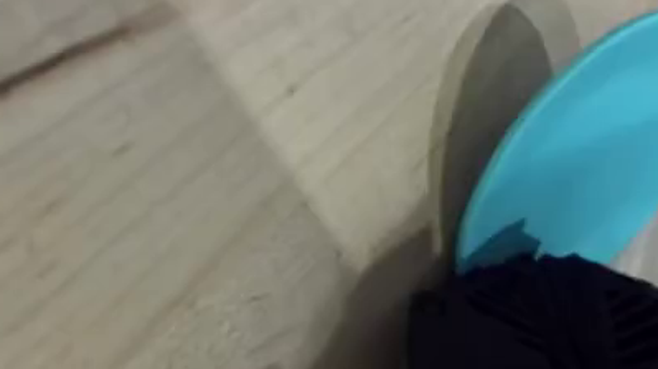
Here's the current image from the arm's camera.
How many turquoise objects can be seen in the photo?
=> There is one turquoise object.
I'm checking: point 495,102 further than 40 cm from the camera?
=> No.
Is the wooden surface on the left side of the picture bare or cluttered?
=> The wooden surface on the left is bare.
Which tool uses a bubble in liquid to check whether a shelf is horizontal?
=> A spirit level
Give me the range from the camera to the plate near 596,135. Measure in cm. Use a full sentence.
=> The z-distance from the camera to the plate near 596,135 is 17.2 cm.
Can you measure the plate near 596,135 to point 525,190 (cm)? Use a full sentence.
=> The distance separating the plate near 596,135 and point 525,190 is roughly 2.7 cm.
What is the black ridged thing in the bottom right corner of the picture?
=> Part of the gripper
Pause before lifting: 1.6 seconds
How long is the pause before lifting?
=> The pause before lifting is 1.6 seconds.
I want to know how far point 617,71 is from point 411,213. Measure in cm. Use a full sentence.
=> The distance from point 617,71 to point 411,213 is 7.1 cm.
